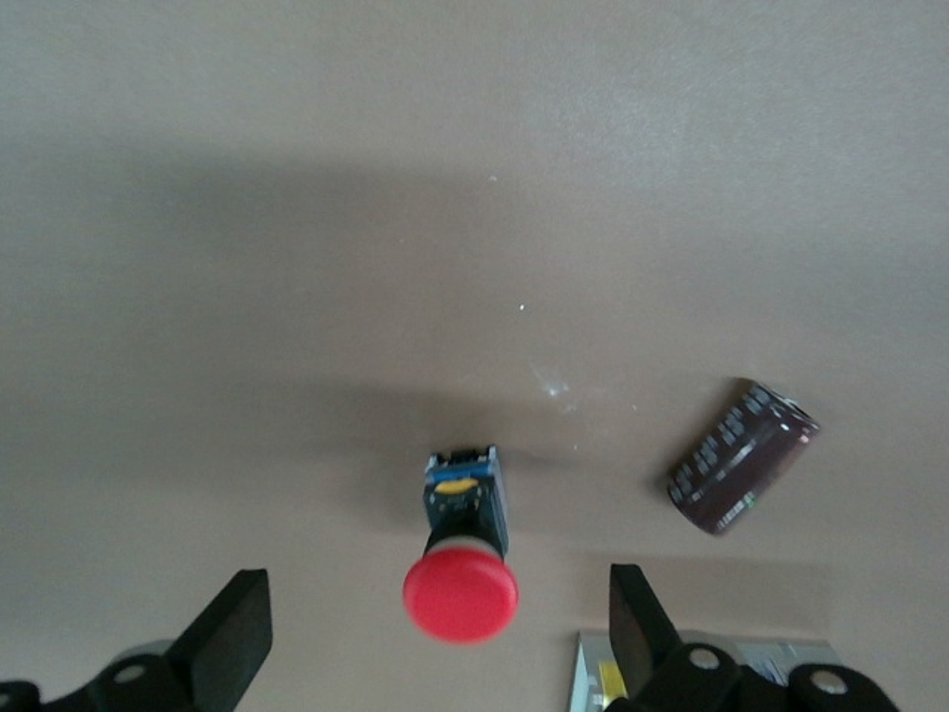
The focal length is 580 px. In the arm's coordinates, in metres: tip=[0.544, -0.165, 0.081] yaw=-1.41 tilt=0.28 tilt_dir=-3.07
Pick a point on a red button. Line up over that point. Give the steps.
Red button: at (460, 592)
Spot straight below the gripper: (459, 429)
Gap right in the image ≈ 0.004 m
Gap up in the image ≈ -0.022 m
Image right, in the arm's axes = (cos(yaw), sin(yaw)) = (cos(-1.41), sin(-1.41)) = (0.160, -0.987)
Image up, in the arm's axes = (-sin(yaw), cos(yaw)) = (0.987, 0.160)
Move = gap right · image right + gap up · image up = 0.004 · (0.160, -0.987) + (-0.022) · (0.987, 0.160) = (-0.021, -0.007) m
New position = tip + move = (0.544, -0.165) + (-0.021, -0.007) = (0.523, -0.172) m
Distance to move = √((-0.021)² + (-0.007)²) = 0.022 m
Already lined up (within 0.02 m)? 0.022 ≥ 0.02, so no
